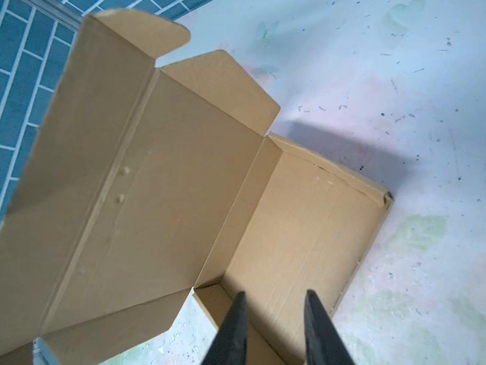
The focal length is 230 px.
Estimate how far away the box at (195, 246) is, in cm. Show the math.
Actual span ≈ 25.6 cm
Opposite edges: (21, 177), (337, 303)
Span in pixels = √((337 − 21)² + (303 − 177)²) = 340 px
Depth = focal length × actual span / span in pixels = 230 × 25.6 / 340 = 17.3 cm
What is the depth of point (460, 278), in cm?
18.5
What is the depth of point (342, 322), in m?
0.223
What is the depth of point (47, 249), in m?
0.139
